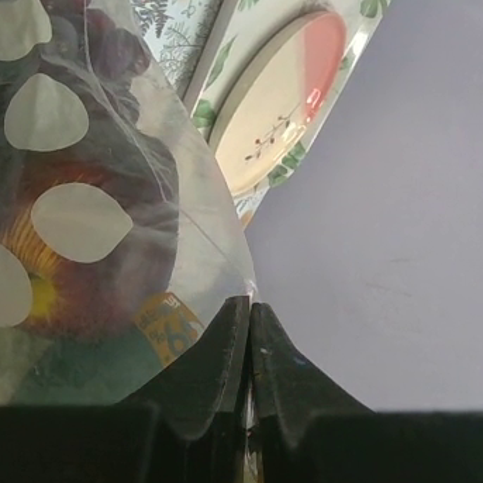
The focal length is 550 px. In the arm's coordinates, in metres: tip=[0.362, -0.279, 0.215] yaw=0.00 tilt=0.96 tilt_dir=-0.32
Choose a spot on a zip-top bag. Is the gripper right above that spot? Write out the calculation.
Zip-top bag: at (40, 124)
Spot straight below the gripper: (123, 217)
Offset right in the picture ≈ 0.008 m (measured in the arm's xy plane; from this camera angle, the point appears left of the landing spot)
Offset up in the picture ≈ 0.001 m
Picture right, in the arm's axes = (cos(yaw), sin(yaw)) = (cos(0.00), sin(0.00)) = (1.000, 0.000)
Picture up, in the arm's axes = (-sin(yaw), cos(yaw)) = (0.000, 1.000)
Move = offset right × picture right + offset up × picture up = 0.008 × (1.000, 0.000) + 0.001 × (0.000, 1.000) = (0.008, 0.001) m
Goal = tip + move = (0.362, -0.279) + (0.008, 0.001) = (0.370, -0.278) m
Length of the move = √(0.008² + 0.001²) = 0.008 m
Lined up (within 0.02 m)? 0.008 < 0.02, so yes
